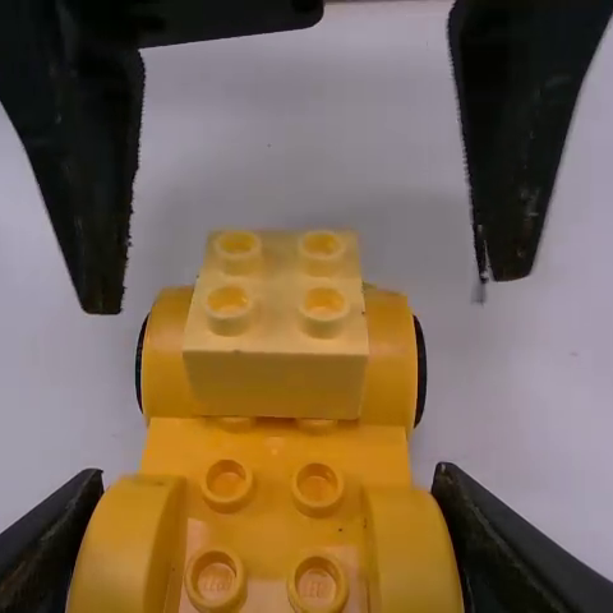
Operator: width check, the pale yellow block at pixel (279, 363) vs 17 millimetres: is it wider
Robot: Yep.
